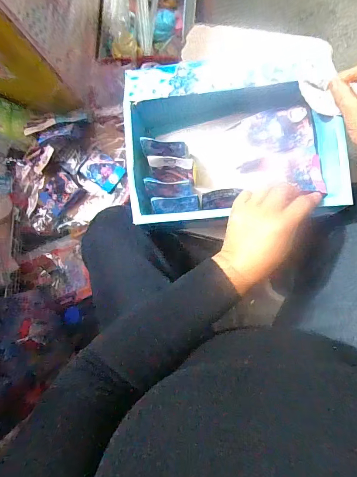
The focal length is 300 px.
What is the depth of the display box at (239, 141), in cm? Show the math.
Opposite edges: (125, 141), (346, 141)
Actual size ≈ 31.3 cm
Size in the image = 346 − 125 = 221 px
Distance = focal length × actual size / size in the image = 300 × 31.3 / 221 = 42.5 cm
